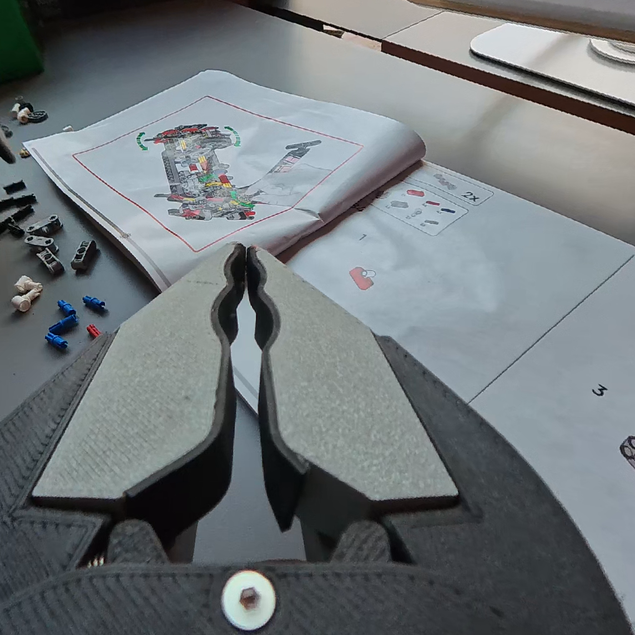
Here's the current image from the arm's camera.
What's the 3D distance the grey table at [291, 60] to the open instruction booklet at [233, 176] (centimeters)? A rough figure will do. 21 centimetres
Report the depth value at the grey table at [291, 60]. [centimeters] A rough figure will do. 43 centimetres
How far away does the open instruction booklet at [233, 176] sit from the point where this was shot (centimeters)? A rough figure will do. 29 centimetres
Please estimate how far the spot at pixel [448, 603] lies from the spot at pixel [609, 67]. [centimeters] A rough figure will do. 42 centimetres
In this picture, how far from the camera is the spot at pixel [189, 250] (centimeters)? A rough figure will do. 23 centimetres
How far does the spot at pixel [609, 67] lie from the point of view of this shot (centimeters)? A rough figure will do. 36 centimetres
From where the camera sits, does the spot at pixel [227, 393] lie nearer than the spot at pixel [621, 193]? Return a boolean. true
